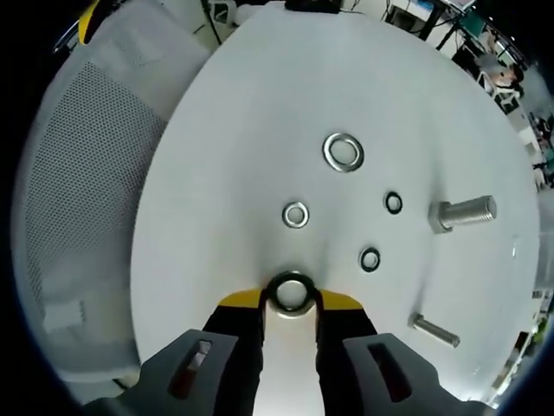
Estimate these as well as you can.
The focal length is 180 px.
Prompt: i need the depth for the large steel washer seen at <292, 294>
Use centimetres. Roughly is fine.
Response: The large steel washer seen at <292, 294> sits about 12 centimetres away.

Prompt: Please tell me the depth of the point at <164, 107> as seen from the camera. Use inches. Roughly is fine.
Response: It's roughly 6 inches from the lens.

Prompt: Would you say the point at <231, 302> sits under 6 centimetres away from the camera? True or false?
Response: False.

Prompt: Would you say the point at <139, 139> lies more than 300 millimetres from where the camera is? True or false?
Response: False.

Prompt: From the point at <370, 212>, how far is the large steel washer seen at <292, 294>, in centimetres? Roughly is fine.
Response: I'd say 8 centimetres.

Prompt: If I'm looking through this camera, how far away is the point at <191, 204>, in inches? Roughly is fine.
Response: Estimated at 5 inches.

